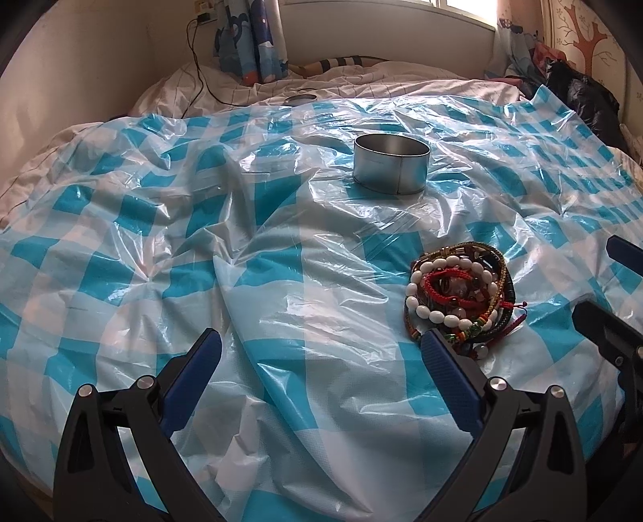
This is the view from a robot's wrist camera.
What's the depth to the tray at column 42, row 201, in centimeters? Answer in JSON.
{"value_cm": null}
Can the camera see the round metal tin right now? Answer in JSON.
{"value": true}
Which lies at the greater depth: point column 336, row 439 or point column 388, row 286? Answer in JSON.
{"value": "point column 388, row 286"}
camera to point column 122, row 182 distance pls
[centimeters] Answer in JSON.
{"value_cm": 27.0}
